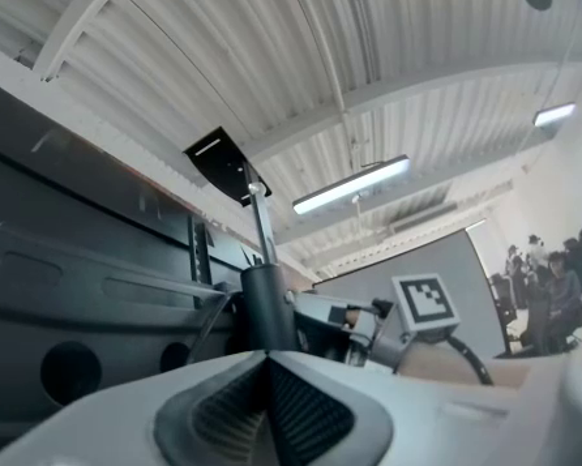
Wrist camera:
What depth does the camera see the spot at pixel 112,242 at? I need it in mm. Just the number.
154
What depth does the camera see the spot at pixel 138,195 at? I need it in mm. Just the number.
231
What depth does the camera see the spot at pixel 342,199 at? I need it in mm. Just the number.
2629
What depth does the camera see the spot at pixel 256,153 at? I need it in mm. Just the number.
1453
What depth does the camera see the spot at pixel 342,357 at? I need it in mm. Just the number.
208
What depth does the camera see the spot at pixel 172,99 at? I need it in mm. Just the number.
1038
